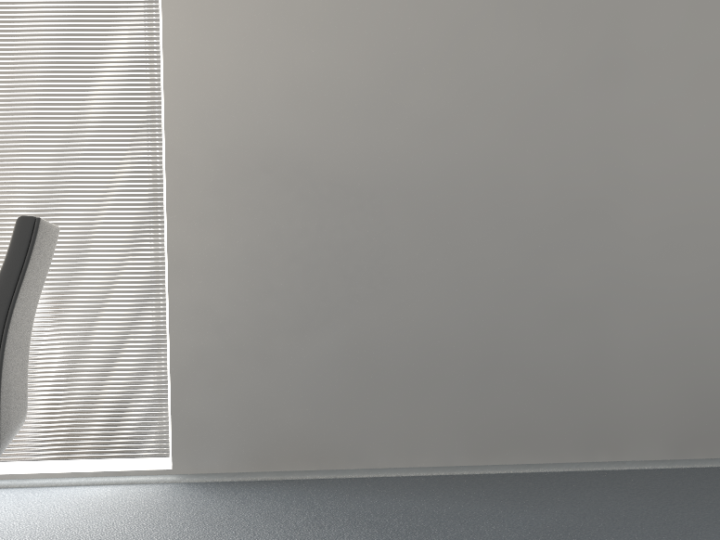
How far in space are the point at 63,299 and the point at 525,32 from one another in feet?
7.60

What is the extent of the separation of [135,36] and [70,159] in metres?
0.61

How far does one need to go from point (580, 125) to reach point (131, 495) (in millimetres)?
2446

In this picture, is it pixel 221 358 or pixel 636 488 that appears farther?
pixel 221 358

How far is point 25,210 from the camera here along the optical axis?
3599mm

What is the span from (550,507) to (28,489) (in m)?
2.14

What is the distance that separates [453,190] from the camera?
11.7 ft

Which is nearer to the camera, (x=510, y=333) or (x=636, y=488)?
(x=636, y=488)

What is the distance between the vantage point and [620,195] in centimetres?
358

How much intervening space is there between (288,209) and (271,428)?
0.95 metres

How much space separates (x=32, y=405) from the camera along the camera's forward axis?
360cm

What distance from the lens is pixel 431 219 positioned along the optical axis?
11.7 feet

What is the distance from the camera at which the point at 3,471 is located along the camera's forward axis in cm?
358

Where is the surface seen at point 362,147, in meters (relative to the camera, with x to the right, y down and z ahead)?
(0.01, -0.53, 3.55)

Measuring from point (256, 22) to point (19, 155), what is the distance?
1179 millimetres

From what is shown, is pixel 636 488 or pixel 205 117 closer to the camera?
pixel 636 488

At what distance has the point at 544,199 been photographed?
3572 millimetres

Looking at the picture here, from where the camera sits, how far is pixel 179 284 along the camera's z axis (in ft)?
11.6

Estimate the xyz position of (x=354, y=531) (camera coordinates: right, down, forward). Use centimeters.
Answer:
(-2, 90, 283)

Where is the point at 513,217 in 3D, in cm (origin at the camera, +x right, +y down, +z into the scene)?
(67, -23, 357)

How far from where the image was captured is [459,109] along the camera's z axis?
11.7 ft
